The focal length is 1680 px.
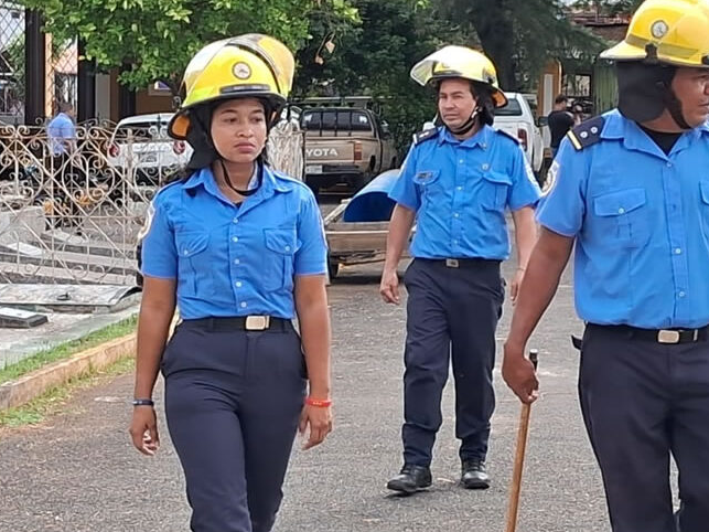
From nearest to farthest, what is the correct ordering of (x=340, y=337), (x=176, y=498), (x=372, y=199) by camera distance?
(x=176, y=498) < (x=372, y=199) < (x=340, y=337)

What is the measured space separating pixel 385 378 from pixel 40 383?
2356 millimetres

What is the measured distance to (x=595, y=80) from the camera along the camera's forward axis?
3720 cm

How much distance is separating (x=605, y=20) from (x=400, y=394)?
36.6 meters

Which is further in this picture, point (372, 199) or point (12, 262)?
point (12, 262)

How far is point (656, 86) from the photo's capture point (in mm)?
4735

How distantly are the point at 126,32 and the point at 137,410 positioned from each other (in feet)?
36.1

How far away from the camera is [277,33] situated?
1566cm

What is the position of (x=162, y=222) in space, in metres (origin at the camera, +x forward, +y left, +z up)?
(4.88, 0.56, 0.13)

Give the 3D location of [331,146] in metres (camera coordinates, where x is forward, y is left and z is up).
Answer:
(29.02, 0.40, 2.06)

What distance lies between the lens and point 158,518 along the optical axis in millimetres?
7075

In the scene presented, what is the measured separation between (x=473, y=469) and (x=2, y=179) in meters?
10.3

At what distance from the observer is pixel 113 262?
609 inches

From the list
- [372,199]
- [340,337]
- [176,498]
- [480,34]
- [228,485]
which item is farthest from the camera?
[480,34]

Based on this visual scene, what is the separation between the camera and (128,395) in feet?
33.9

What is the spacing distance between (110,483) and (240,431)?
315cm

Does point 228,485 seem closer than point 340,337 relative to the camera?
Yes

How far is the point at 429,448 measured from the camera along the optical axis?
7542 millimetres

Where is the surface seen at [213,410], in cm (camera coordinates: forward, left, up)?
(471, 40, -40)

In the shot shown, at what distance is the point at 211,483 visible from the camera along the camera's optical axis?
4659mm

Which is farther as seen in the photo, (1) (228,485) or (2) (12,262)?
(2) (12,262)

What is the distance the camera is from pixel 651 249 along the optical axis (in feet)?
15.6

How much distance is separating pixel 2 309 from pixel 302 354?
863cm
